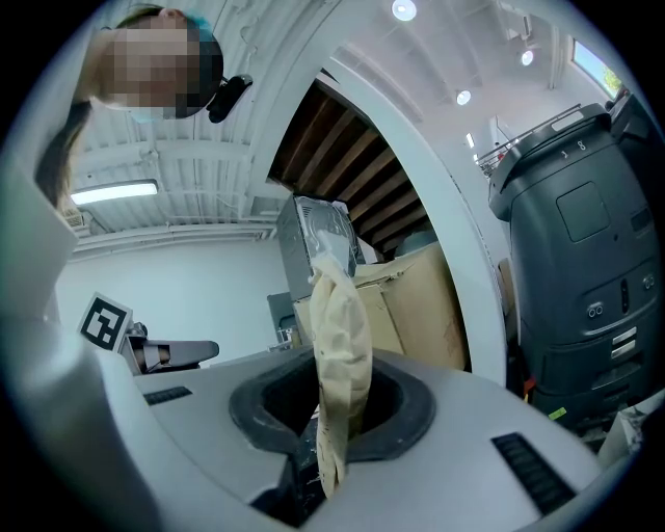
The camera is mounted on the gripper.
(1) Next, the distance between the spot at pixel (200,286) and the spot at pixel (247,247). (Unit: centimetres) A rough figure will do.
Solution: Straight-line distance, the spot at pixel (200,286) to the spot at pixel (247,247): 106 centimetres.
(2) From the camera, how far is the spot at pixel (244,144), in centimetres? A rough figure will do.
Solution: Relative to the camera, the spot at pixel (244,144) sits at a depth of 137 centimetres.
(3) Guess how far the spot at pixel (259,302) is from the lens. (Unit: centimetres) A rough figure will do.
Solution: In camera coordinates, the spot at pixel (259,302) has a depth of 249 centimetres.
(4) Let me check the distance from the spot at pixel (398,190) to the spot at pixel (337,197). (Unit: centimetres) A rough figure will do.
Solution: The direct distance between the spot at pixel (398,190) and the spot at pixel (337,197) works out to 81 centimetres.
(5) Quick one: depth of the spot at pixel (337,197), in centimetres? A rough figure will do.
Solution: The z-distance from the camera to the spot at pixel (337,197) is 206 centimetres.
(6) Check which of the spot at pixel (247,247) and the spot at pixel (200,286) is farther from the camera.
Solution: Measured from the camera, the farther of the spot at pixel (247,247) and the spot at pixel (200,286) is the spot at pixel (247,247).
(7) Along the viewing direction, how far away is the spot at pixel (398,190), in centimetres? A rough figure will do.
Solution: The camera is separated from the spot at pixel (398,190) by 175 centimetres.
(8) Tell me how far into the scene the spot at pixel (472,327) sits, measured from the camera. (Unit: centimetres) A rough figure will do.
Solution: In this image, the depth of the spot at pixel (472,327) is roughly 32 centimetres.
